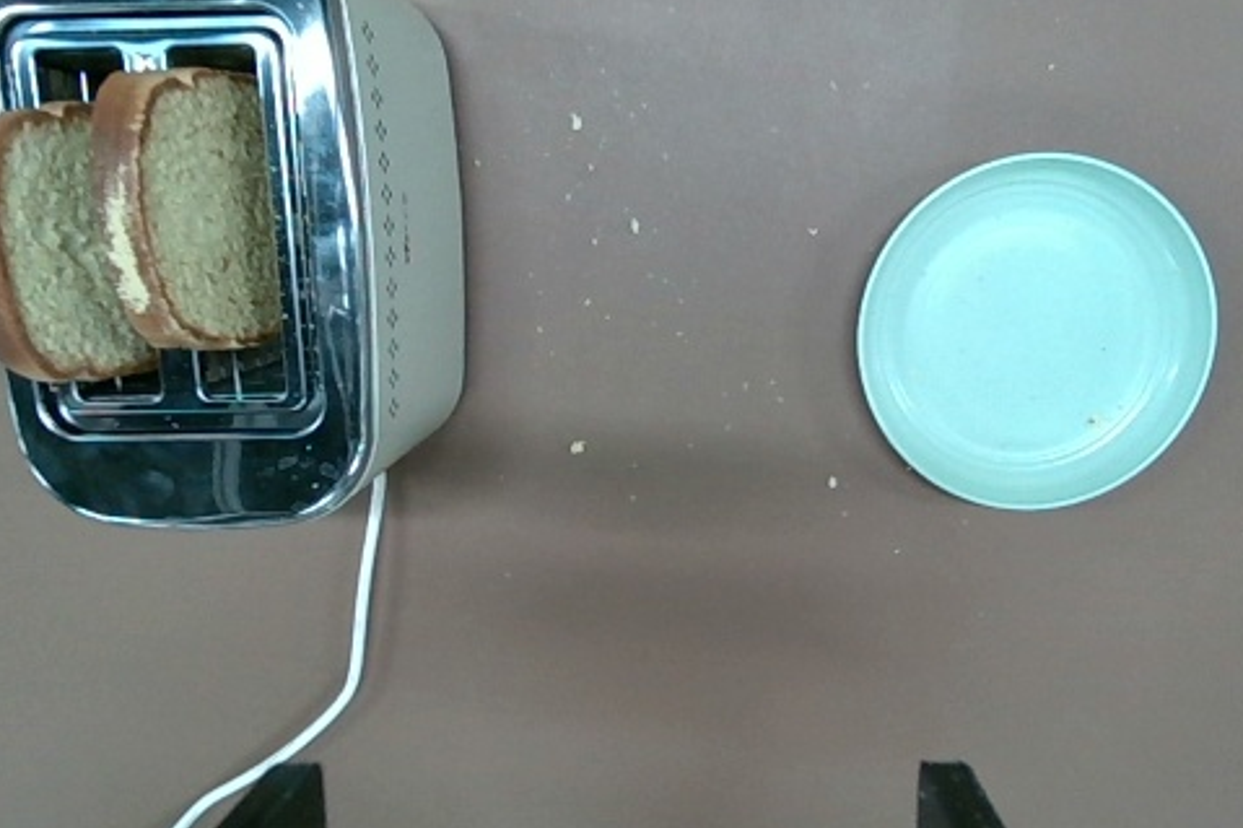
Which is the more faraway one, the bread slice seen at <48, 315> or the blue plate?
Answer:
blue plate
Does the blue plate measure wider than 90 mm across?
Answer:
Yes
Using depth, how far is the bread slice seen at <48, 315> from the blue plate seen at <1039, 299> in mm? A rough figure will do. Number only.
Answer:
477
